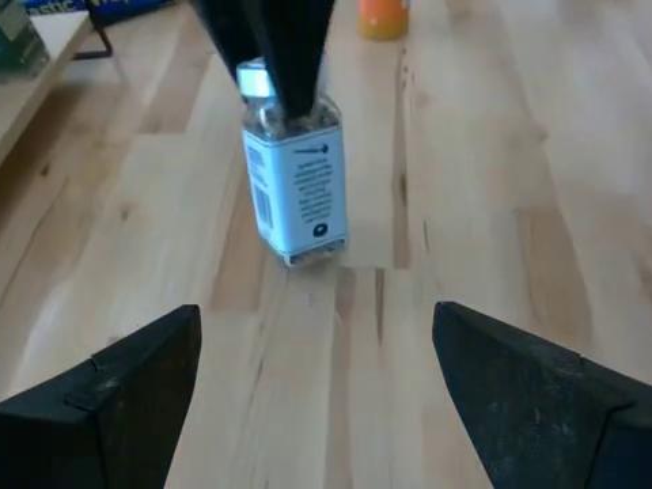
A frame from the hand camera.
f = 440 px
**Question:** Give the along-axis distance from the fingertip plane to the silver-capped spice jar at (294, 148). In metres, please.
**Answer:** 0.118 m

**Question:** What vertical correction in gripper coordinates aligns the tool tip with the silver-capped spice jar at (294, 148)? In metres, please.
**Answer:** 0.028 m up

